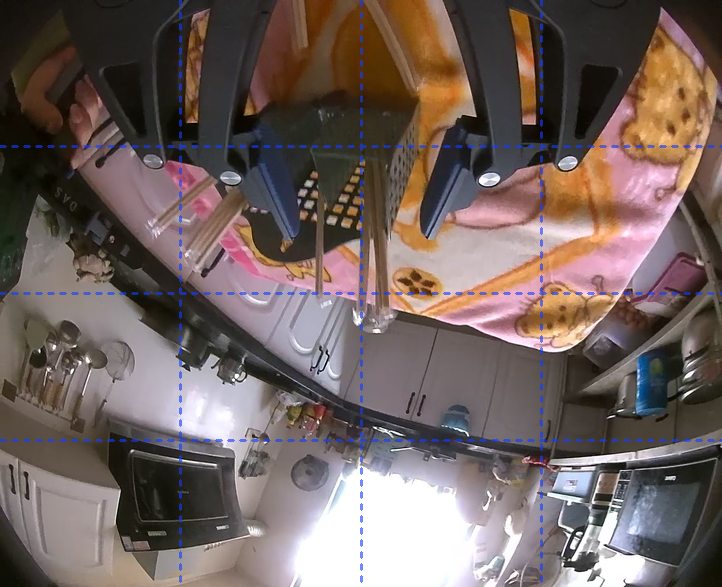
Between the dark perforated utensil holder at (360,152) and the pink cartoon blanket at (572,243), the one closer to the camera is the dark perforated utensil holder.
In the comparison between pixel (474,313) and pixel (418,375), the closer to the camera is pixel (474,313).
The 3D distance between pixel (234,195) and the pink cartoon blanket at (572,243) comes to 39.0 centimetres.
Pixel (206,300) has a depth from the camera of 64.8 centimetres.
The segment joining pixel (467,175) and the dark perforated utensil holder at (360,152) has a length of 12.4 centimetres.
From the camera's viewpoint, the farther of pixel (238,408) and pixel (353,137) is pixel (238,408).
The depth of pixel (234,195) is 24.9 centimetres.
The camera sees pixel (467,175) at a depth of 7.5 centimetres.
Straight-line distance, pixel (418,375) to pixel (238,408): 113.3 centimetres.
